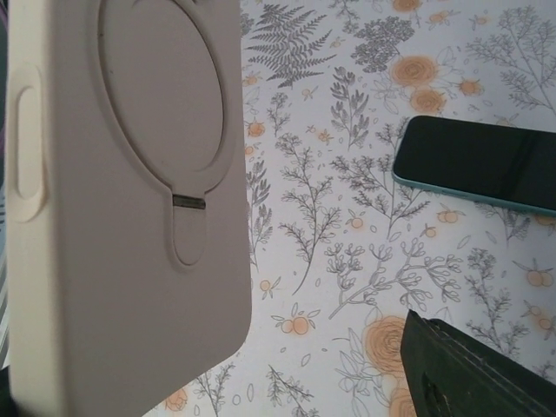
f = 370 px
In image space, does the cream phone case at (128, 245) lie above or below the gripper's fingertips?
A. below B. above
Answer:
B. above
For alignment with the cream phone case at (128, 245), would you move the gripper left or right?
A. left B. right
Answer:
A. left
